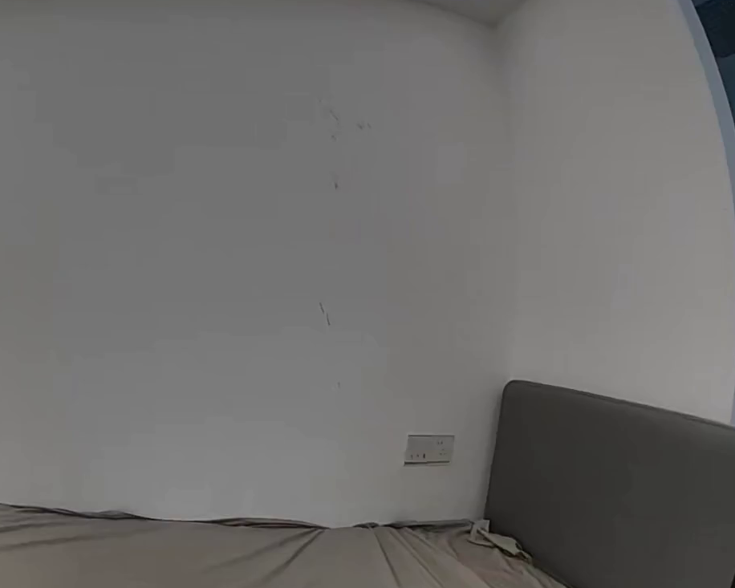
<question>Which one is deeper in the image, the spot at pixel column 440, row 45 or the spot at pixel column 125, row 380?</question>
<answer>the spot at pixel column 440, row 45</answer>
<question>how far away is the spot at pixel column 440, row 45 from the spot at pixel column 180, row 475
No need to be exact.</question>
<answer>around 1729 millimetres</answer>
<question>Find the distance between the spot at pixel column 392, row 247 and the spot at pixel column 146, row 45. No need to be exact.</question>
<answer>around 992 millimetres</answer>
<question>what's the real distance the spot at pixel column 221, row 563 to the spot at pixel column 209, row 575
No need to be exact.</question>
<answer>around 70 millimetres</answer>
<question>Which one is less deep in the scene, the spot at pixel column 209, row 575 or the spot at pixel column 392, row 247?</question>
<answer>the spot at pixel column 209, row 575</answer>
